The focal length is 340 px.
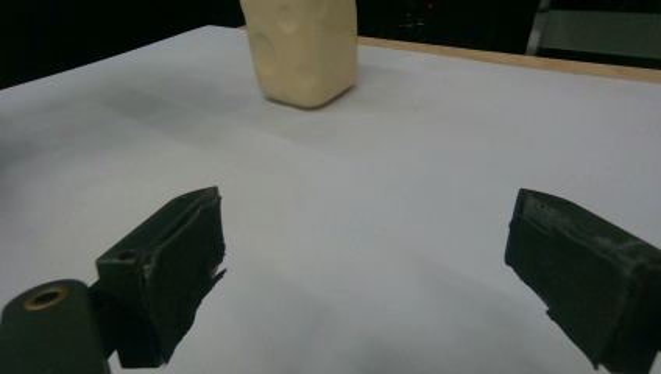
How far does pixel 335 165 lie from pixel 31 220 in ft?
0.698

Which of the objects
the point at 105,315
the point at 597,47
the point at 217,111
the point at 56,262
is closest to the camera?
the point at 105,315

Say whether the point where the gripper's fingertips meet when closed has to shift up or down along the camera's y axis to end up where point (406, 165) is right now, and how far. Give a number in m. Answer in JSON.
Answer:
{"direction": "up", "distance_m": 0.021}

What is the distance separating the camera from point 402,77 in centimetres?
36.7

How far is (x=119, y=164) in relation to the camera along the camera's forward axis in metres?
0.277

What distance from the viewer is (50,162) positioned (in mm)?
289

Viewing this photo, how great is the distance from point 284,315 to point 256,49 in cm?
24.4

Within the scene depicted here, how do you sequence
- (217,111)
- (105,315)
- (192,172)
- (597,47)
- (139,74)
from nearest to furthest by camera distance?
(105,315), (192,172), (217,111), (139,74), (597,47)

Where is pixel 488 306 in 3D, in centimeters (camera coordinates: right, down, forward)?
(7.2, 5.4, 15.3)

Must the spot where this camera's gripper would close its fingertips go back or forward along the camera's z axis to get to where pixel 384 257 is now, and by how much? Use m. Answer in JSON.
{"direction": "forward", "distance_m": 0.067}

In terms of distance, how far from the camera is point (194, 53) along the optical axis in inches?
19.87

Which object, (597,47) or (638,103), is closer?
(638,103)

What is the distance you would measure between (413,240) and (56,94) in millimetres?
477

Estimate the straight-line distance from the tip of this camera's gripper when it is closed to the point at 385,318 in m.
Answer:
0.069

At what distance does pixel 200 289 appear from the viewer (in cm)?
8.0

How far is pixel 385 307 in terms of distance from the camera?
15.7 centimetres

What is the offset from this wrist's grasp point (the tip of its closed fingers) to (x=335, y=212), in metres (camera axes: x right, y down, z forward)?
(-0.005, 0.010, 0.097)

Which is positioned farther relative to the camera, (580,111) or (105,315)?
(580,111)

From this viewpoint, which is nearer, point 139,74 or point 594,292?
point 594,292

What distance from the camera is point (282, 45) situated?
11.24 inches

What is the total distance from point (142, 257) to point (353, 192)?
0.171 metres

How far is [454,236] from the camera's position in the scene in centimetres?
18.7

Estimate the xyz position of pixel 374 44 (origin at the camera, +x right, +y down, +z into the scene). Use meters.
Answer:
(0.069, -0.219, 0.520)

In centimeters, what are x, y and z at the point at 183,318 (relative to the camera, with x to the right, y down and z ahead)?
(-3.2, 2.8, 7.2)

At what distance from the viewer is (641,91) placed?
0.294 metres
